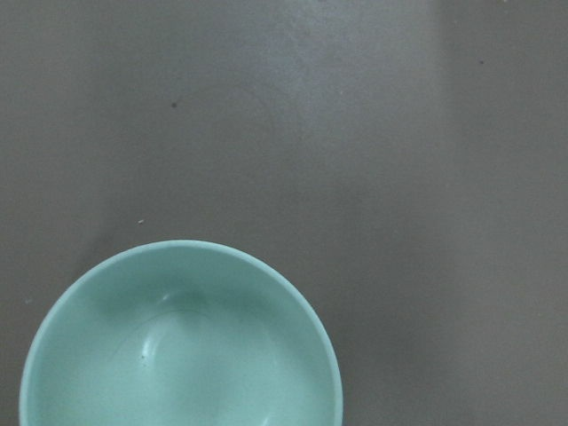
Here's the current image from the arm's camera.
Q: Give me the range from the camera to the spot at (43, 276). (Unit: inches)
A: 9.0 inches or so.
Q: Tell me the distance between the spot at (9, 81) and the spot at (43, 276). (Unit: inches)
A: Roughly 4.6 inches in a straight line.
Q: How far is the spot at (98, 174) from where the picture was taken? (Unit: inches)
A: About 9.2 inches from the camera.
